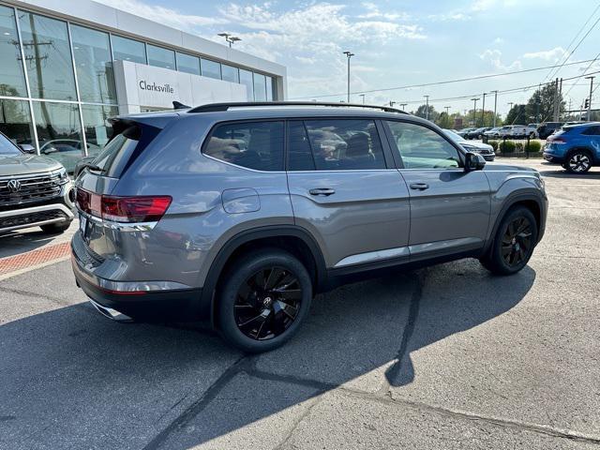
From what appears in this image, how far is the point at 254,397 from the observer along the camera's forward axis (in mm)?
2637

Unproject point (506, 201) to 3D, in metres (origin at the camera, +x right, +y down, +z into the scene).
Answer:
(2.15, -0.25, 4.33)

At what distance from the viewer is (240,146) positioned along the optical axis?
117 inches

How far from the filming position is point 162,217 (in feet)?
8.54

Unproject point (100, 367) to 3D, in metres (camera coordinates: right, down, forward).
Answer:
(-1.42, 1.02, 2.96)

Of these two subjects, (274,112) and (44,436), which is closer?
(44,436)

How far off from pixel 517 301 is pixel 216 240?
3.02m

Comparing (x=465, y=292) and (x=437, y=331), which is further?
(x=465, y=292)

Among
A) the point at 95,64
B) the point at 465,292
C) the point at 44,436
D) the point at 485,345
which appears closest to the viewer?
the point at 44,436

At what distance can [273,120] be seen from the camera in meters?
3.16

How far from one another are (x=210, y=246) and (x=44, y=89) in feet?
40.2

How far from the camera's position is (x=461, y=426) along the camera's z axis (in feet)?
7.74

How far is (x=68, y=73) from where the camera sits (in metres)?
12.8

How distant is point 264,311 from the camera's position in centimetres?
312

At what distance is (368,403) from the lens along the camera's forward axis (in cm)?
257

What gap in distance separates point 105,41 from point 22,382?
1428 cm

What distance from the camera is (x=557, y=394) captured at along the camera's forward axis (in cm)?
262

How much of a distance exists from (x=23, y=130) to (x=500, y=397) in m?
13.2

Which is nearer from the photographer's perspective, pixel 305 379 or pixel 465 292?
pixel 305 379

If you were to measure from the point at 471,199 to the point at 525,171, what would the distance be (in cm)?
108

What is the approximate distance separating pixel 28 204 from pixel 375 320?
5.01m

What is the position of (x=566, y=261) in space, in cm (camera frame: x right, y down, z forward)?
(334, 45, 523)

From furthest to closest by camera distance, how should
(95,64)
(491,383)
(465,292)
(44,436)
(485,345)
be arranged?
1. (95,64)
2. (465,292)
3. (485,345)
4. (491,383)
5. (44,436)
